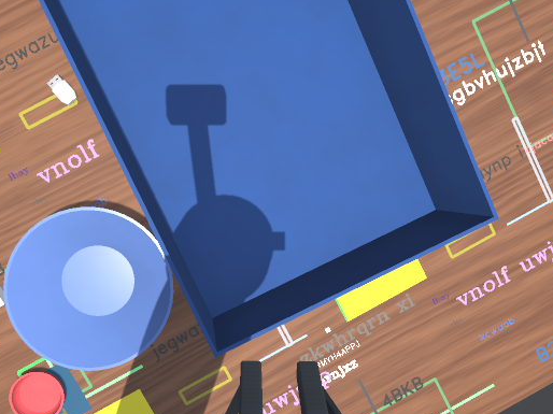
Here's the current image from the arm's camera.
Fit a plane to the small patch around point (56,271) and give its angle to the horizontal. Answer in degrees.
46 degrees
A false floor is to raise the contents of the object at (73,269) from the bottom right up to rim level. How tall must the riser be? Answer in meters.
0.04 m
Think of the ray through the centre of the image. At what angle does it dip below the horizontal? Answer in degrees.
80 degrees
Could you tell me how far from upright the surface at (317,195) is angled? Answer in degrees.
90 degrees
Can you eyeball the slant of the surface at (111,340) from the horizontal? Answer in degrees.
46 degrees
